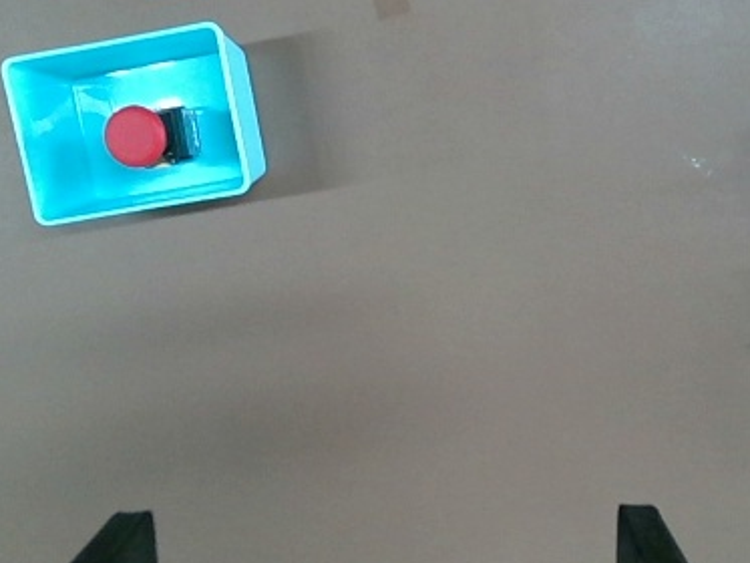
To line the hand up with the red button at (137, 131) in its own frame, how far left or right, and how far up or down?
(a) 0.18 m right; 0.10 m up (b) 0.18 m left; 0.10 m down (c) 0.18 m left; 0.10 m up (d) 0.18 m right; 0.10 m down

c

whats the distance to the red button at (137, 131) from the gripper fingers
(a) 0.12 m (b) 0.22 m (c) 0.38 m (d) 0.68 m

c

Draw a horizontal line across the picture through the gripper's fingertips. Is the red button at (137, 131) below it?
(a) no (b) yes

a

